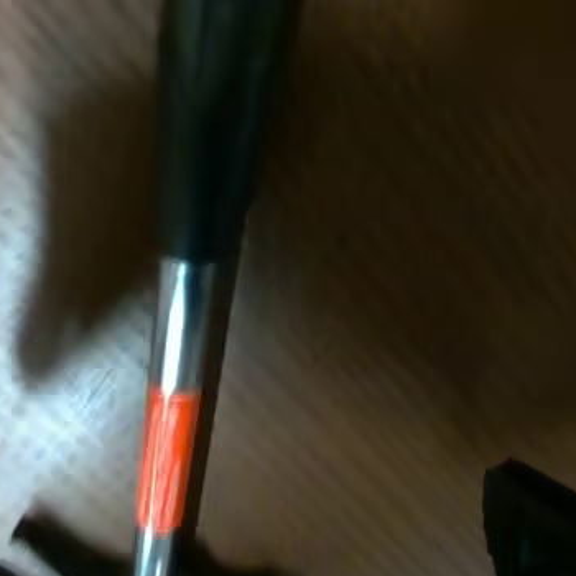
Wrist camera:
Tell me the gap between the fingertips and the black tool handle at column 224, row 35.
73 mm
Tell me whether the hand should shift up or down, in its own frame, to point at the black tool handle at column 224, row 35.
up
